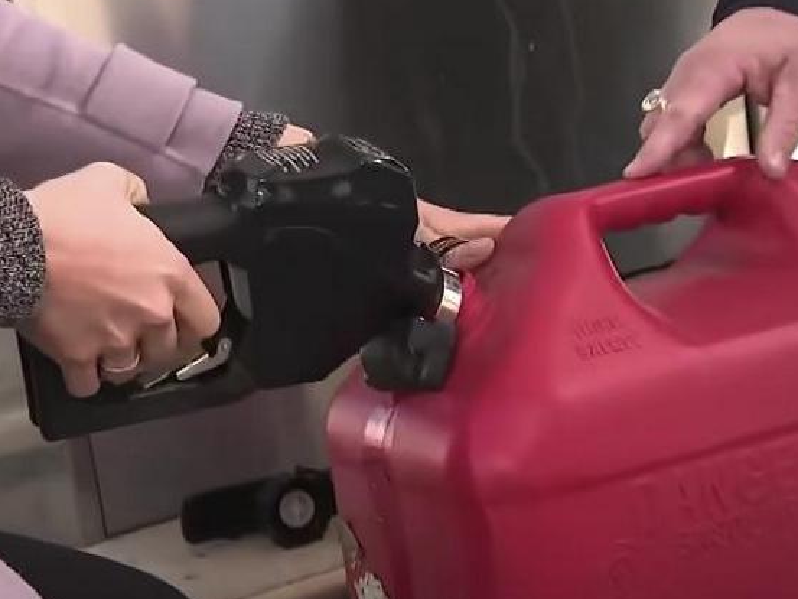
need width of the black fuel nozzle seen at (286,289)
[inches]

Roughly 4.4 inches.

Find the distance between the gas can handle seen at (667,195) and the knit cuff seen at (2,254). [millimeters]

About 408 millimeters apart.

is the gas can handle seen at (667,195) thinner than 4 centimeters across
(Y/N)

Y

